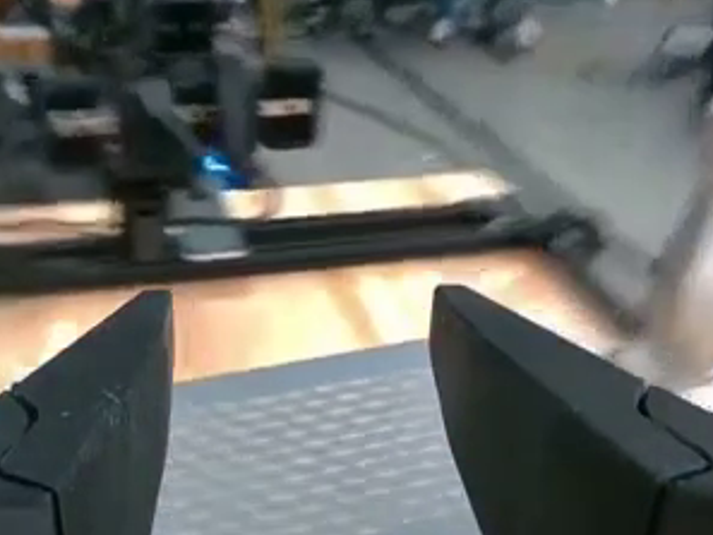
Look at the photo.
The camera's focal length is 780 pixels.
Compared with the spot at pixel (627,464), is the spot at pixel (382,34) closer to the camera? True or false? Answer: false
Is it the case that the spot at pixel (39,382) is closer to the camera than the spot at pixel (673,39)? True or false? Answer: true
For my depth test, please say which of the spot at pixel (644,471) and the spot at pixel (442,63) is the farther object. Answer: That would be the spot at pixel (442,63).
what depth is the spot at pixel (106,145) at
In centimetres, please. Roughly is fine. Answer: Depth: 47 centimetres.
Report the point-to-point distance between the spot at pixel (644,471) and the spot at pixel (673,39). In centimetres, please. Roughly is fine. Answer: Roughly 497 centimetres.
